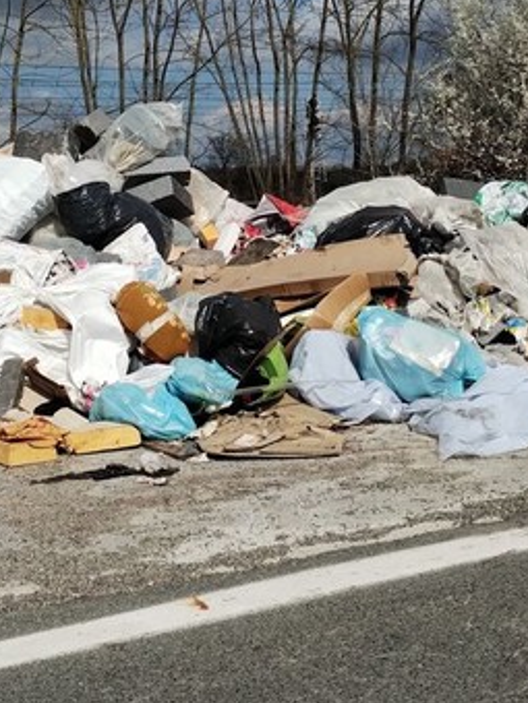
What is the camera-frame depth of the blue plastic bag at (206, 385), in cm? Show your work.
Opposite edges: (165, 384), (238, 384)
True span across the line of sight ≈ 37.5 cm
Span in the image = 238 − 165 = 73 px
Focal length ≈ 1120 px
Depth = focal length × true span / span in the image = 1120 × 37.5 / 73 = 575.3 cm
